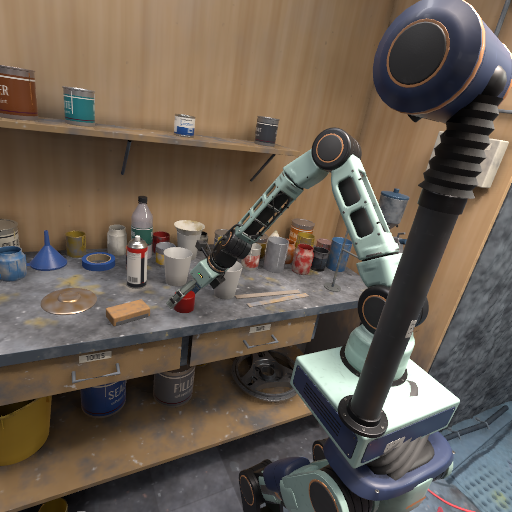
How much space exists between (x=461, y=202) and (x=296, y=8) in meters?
1.287

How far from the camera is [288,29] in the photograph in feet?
4.544

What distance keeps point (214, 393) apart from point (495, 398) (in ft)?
5.423

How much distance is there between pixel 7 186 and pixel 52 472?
0.976m

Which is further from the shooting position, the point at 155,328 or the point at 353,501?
the point at 155,328

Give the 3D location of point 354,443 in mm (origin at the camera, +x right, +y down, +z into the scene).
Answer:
(173, 330, 613)

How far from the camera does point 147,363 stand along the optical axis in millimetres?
1033

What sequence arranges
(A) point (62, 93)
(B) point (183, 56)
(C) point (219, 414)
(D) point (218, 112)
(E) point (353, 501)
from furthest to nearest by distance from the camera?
(C) point (219, 414) → (D) point (218, 112) → (B) point (183, 56) → (A) point (62, 93) → (E) point (353, 501)

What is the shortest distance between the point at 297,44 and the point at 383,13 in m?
0.458

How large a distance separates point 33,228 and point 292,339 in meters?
1.032

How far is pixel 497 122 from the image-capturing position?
3.938ft

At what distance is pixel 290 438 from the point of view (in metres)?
1.690

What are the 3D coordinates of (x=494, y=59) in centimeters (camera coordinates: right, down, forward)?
(26.6, -22.0, 38.9)

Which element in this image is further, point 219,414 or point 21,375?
point 219,414

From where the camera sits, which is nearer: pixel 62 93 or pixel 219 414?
pixel 62 93

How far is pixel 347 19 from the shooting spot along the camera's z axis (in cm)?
147.7

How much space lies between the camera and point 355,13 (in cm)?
148.2

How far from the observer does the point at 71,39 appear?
1099 millimetres

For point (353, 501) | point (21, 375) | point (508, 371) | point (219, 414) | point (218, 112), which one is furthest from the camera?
point (508, 371)

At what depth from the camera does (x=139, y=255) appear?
1.127 metres

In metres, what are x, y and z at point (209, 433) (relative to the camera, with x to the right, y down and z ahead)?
(-0.186, 0.711, 1.396)

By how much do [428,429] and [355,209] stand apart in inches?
18.39

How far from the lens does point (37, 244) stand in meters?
1.302
